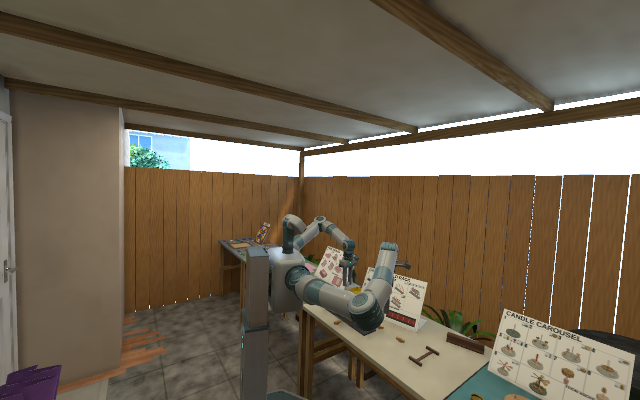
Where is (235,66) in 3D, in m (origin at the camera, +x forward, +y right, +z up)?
(1.417, -0.464, 0.733)

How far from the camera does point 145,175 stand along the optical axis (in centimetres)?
318.0

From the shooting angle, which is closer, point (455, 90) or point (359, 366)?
point (455, 90)

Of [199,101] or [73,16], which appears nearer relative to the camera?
[73,16]

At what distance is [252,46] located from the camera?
3.941ft

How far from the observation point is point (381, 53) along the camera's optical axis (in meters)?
1.22

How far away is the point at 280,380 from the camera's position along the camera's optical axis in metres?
2.19

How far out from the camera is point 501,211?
203.3 centimetres

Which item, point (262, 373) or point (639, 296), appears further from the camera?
point (639, 296)

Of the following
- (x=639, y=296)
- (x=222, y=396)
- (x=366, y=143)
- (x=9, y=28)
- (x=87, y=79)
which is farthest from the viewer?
(x=366, y=143)

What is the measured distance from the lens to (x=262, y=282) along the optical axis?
131.0 cm

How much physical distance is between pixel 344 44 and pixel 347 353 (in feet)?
8.71

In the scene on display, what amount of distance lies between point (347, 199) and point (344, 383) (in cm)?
205.6

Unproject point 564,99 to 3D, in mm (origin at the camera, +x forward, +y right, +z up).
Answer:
(1709, 1620, 666)

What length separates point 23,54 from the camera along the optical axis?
1.38m

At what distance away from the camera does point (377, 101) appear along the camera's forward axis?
1.90 metres

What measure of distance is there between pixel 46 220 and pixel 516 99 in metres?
3.49

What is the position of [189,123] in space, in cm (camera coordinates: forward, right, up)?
(289.2, -146.3, 85.8)

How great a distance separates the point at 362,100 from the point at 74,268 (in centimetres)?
259.6

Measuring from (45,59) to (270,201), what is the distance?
9.675 ft

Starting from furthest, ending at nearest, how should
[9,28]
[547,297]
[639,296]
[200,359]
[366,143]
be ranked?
[366,143], [200,359], [547,297], [639,296], [9,28]

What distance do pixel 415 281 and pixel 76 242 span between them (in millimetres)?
2577

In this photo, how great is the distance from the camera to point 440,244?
2.44 metres
